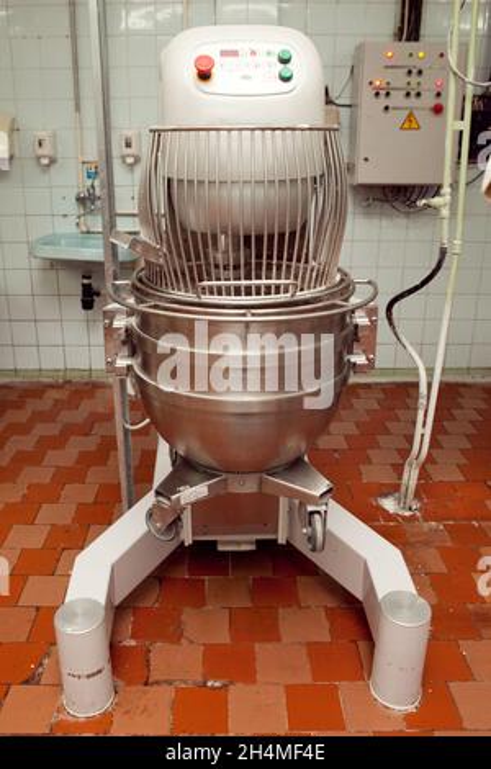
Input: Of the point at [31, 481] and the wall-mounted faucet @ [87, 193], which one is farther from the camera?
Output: the wall-mounted faucet @ [87, 193]
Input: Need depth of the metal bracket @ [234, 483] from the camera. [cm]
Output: ~258.0 cm
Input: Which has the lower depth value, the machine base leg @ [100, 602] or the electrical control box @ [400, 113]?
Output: the machine base leg
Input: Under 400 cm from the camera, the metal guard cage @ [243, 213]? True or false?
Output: true
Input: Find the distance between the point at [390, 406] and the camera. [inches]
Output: ~176.8 in
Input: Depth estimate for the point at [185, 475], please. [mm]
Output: ~2606 mm
